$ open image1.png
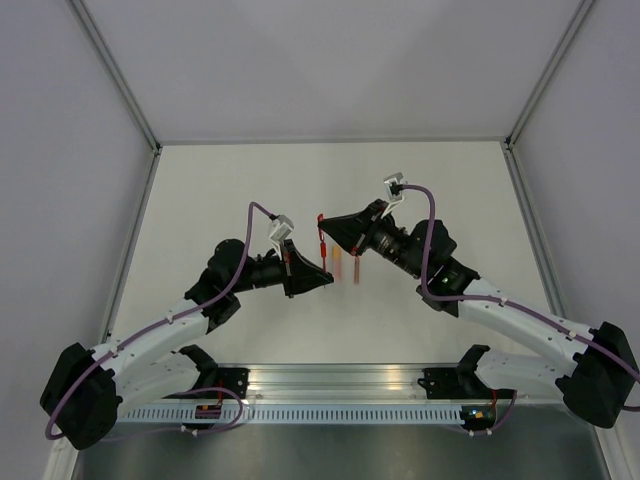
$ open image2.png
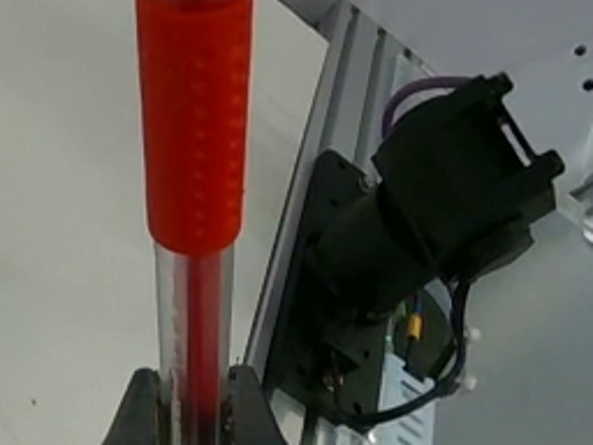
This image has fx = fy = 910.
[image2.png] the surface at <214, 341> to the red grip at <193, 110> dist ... 3 cm
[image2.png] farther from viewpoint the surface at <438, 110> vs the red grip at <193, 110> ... the surface at <438, 110>
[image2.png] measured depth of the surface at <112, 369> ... 41 cm
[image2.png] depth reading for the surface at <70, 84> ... 50 cm
